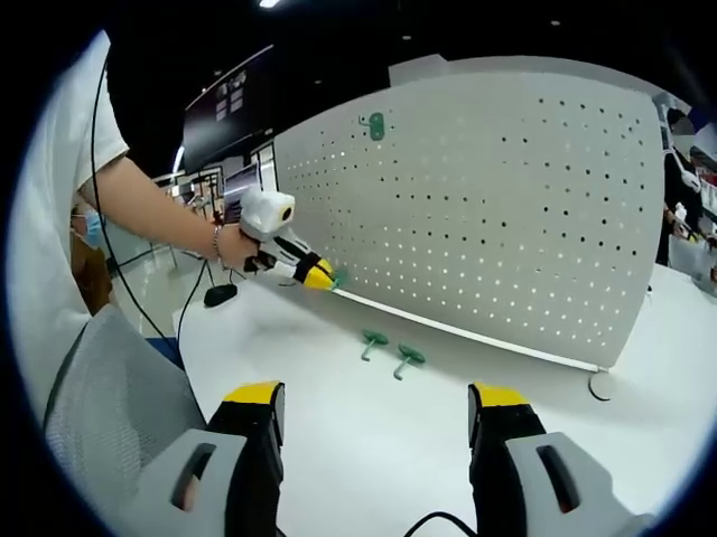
Q1. Quick one: depth of the surface at (236, 322)? Answer in inches.
A1. 16.8 inches

Q2. What distance is the surface at (207, 114) from the camera at? Answer in inches.
A2. 23.7 inches

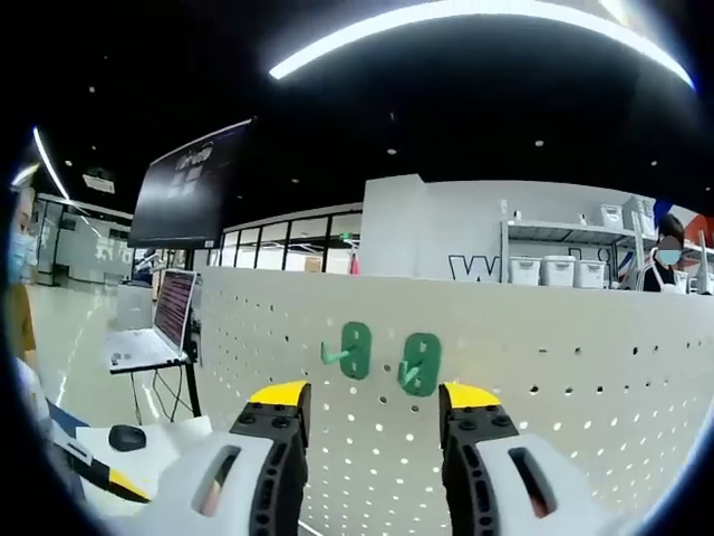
Q3. Quick one: depth of the surface at (497, 408)? Answer in inches.
A3. 2.9 inches

Q4. What distance is the surface at (427, 252) from the camera at? Answer in inches.
A4. 104.4 inches

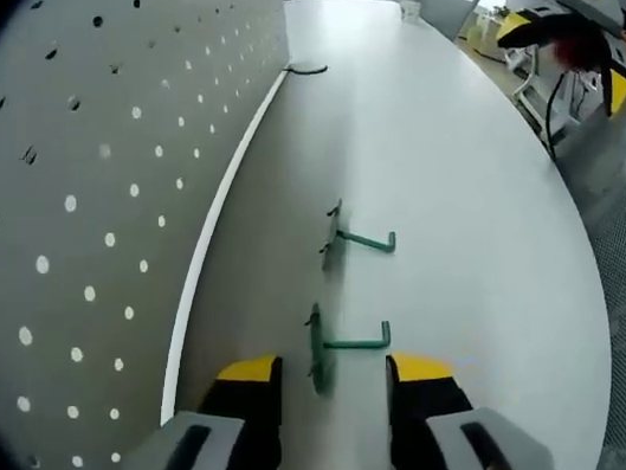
Q5. Quick one: depth of the surface at (163, 207)? Answer in inches.
A5. 4.6 inches

Q6. What distance is the surface at (162, 142) from the camera at? Answer in inches.
A6. 4.2 inches

